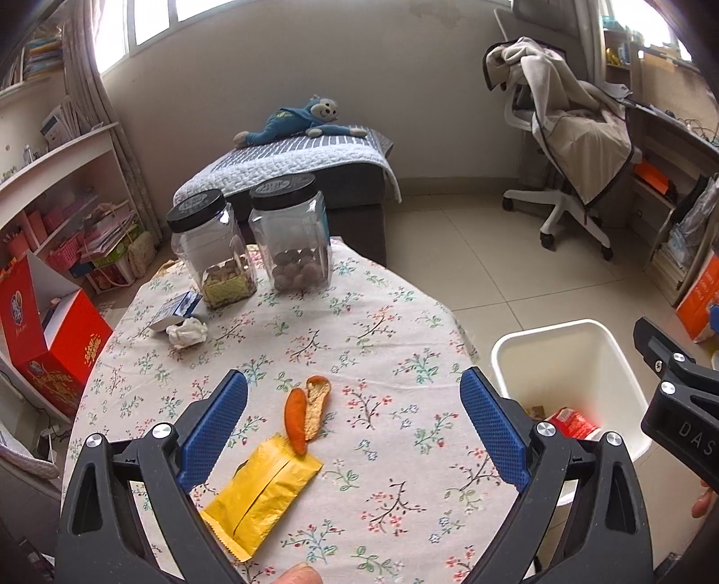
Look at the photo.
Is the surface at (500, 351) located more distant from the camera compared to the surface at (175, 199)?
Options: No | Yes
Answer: No
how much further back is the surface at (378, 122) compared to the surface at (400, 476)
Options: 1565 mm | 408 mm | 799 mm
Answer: 799 mm
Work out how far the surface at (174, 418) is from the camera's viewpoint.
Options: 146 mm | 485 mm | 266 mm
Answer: 266 mm
